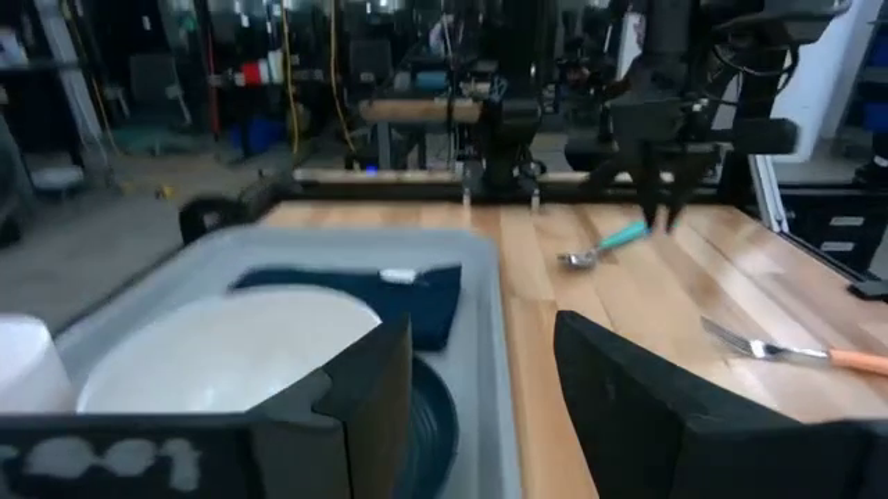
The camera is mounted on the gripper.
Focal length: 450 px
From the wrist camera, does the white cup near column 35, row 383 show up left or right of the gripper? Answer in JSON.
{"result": "left"}
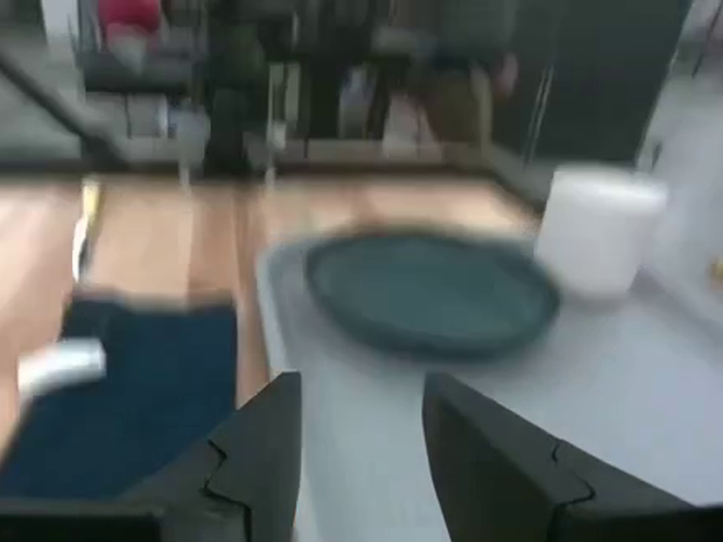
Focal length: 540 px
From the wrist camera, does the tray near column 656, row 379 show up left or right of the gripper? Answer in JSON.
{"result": "right"}
